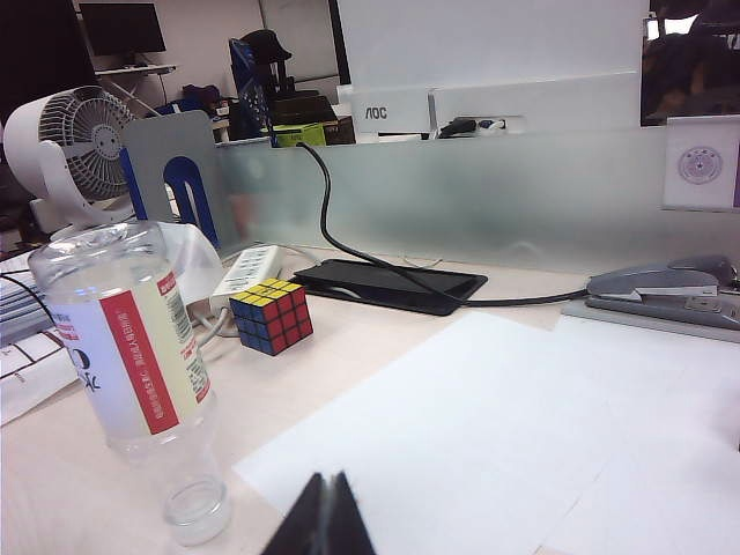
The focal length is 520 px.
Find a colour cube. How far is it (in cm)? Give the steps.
Pixel: (271, 311)
Edge pixels: (237, 327), (307, 306)
Size in pixels = √((307 - 237)² + (327 - 306)²) = 73 px
Physical size ≈ 7.8 cm
Depth = focal length × physical size / size in pixels = 520 × 7.8 / 73 = 55.6 cm
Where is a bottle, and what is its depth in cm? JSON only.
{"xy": [106, 278], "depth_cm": 26.2}
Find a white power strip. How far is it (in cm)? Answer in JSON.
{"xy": [258, 263], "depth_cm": 71.4}
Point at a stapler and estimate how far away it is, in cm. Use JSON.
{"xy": [687, 289], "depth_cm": 47.7}
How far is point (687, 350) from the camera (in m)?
0.447
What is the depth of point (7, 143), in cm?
91.9
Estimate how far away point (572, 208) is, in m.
0.597
